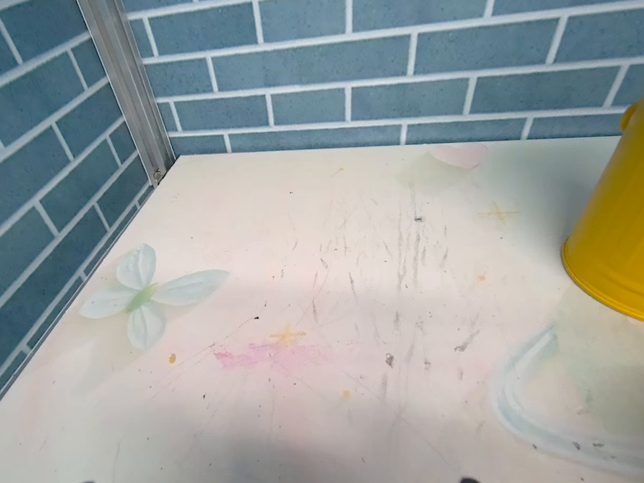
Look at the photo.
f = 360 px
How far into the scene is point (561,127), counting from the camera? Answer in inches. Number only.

16.2

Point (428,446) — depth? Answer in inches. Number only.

6.9

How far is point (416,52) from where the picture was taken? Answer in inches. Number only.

14.8

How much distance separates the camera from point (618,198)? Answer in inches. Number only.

8.6

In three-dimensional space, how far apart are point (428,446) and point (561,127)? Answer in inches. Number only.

14.2

